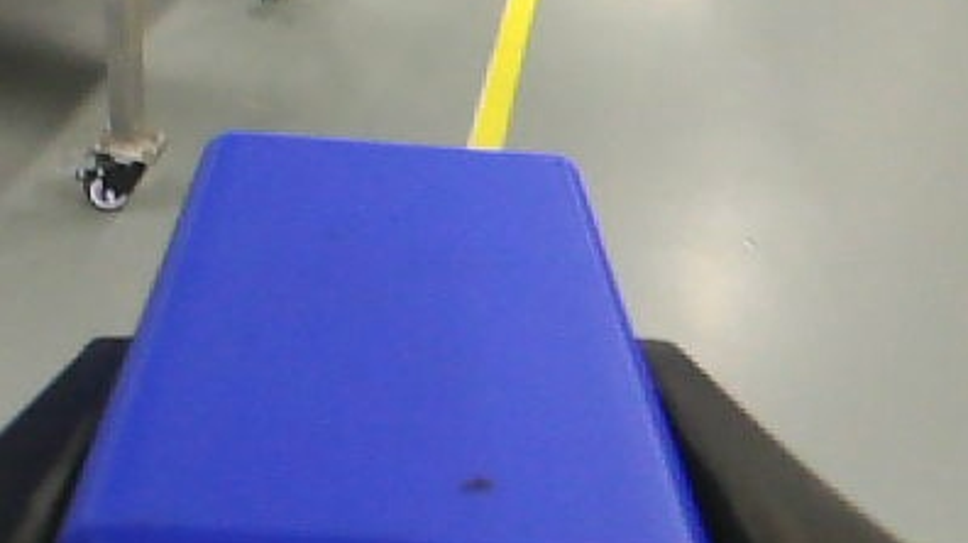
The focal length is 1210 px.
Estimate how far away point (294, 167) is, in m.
0.130
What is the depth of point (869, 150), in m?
2.041
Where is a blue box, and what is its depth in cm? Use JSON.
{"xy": [385, 519], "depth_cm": 8.4}
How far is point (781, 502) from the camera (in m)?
0.090
